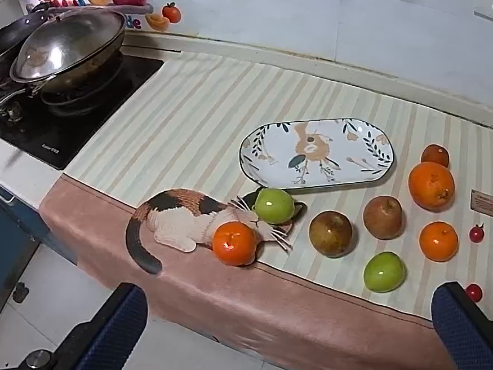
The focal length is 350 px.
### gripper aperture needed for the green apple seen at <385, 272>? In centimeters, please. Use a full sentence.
The green apple seen at <385, 272> has a width of 6.1 cm.

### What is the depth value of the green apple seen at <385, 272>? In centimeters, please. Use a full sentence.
The distance from the camera to the green apple seen at <385, 272> is 44.6 cm.

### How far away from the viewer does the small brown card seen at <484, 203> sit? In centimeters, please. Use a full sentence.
In camera coordinates, the small brown card seen at <484, 203> has a depth of 56.5 cm.

